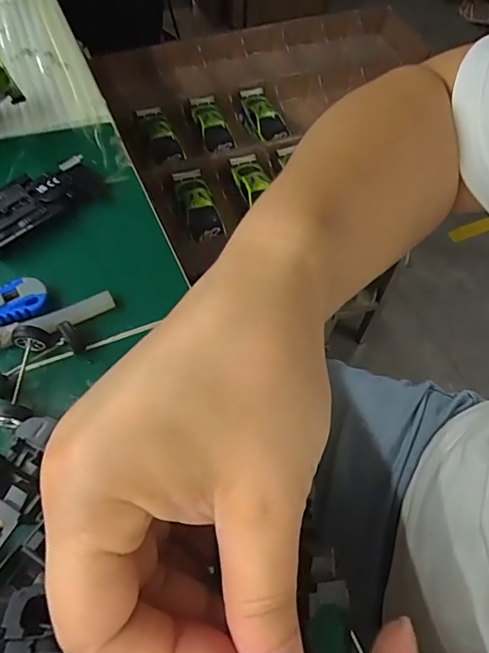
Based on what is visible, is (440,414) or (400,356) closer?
(440,414)

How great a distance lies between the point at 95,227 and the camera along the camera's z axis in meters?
0.32

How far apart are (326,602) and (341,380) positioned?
13.09 inches

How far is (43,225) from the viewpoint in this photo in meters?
0.31

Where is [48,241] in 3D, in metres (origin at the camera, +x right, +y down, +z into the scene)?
(-0.131, -0.057, 0.310)

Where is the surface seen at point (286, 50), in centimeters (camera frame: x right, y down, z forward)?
(7.5, -49.1, 83.0)

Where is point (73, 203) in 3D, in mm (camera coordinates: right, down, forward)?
(-119, -86, 325)

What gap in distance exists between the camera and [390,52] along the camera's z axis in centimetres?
91.5

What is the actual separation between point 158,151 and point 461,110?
49.5 centimetres

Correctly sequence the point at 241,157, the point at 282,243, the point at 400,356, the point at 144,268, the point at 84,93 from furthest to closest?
1. the point at 400,356
2. the point at 241,157
3. the point at 84,93
4. the point at 144,268
5. the point at 282,243

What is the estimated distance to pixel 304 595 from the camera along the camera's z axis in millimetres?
151

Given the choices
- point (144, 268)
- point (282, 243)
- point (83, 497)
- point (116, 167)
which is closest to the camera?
point (83, 497)

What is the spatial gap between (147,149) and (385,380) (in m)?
0.45

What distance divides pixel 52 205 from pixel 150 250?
0.07m

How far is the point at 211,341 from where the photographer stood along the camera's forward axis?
12.1 cm

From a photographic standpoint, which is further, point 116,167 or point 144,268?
point 116,167

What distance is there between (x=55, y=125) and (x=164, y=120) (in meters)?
0.36

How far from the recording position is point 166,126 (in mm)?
684

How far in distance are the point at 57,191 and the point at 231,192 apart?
0.35 m

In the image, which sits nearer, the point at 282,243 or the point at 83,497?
the point at 83,497

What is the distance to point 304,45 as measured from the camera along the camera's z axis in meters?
0.85

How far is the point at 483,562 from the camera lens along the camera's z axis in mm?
281

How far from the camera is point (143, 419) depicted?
0.368 ft
